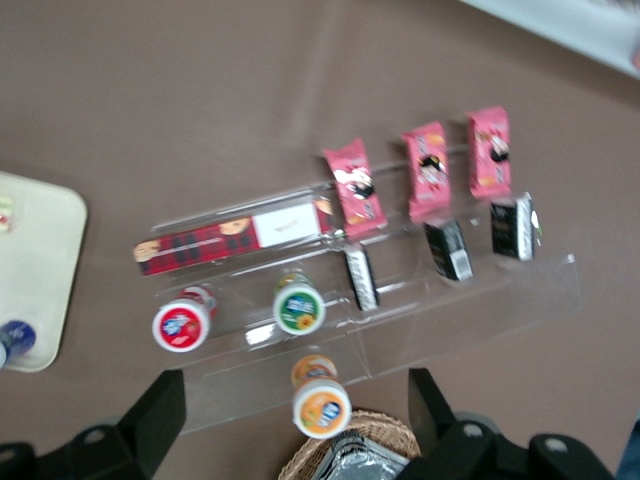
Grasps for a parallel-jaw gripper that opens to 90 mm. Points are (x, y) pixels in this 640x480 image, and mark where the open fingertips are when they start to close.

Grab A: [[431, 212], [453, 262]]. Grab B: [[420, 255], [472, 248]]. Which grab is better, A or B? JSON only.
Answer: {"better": "B", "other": "finger_hits_object"}

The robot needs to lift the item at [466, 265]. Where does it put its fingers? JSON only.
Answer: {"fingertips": [[438, 284], [457, 218]]}

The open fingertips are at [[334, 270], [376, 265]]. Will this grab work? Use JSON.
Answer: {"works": true}

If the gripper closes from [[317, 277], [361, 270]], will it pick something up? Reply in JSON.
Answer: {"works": false, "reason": "finger_hits_object"}

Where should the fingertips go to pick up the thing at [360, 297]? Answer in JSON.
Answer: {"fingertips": [[338, 280], [375, 269]]}

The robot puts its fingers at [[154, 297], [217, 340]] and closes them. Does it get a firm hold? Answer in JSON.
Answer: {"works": true}

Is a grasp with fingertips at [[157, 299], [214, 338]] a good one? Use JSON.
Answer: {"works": true}

